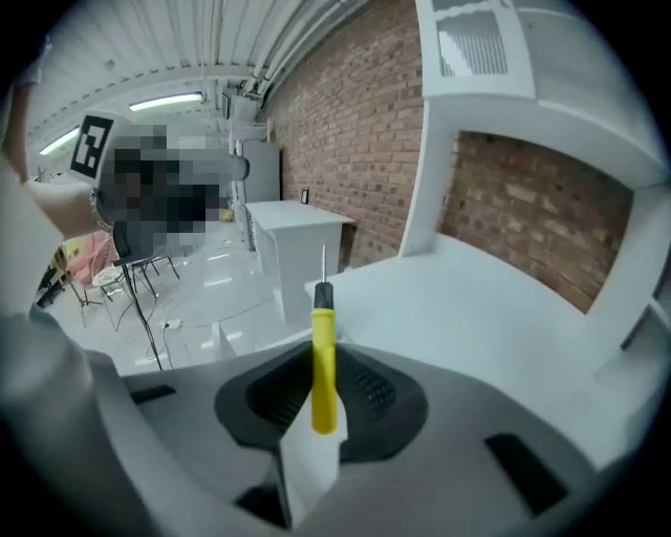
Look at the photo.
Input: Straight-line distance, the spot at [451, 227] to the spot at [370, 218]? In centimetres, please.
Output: 49.4 centimetres.
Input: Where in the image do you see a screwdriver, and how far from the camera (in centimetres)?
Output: [322, 367], 10.1 centimetres
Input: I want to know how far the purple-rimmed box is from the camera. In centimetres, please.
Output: Purple-rimmed box not visible.
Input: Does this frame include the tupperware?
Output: No.
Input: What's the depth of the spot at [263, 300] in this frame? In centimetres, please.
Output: 133.1 centimetres.
